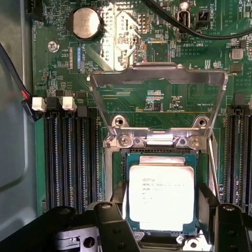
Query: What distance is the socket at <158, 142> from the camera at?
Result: about 15.6 cm
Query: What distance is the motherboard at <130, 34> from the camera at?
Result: about 16.0 cm
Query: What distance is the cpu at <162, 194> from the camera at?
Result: about 15.0 cm
